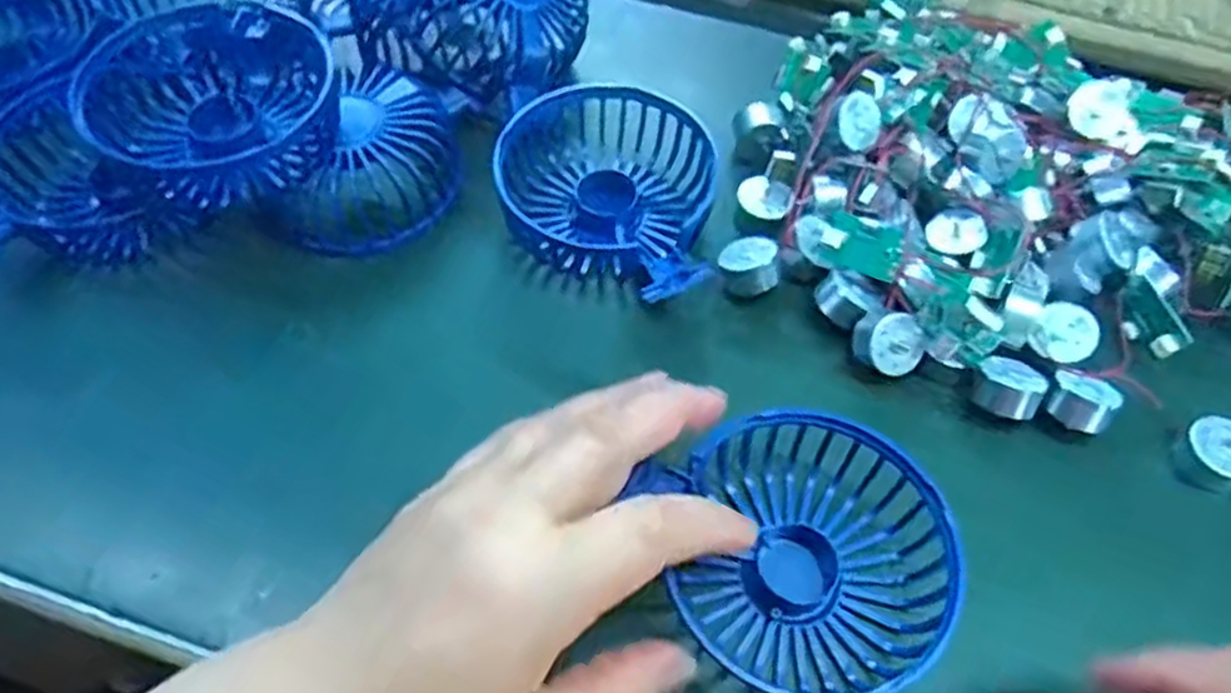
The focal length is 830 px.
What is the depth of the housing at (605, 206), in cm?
34.4
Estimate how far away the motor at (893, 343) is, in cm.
31.1
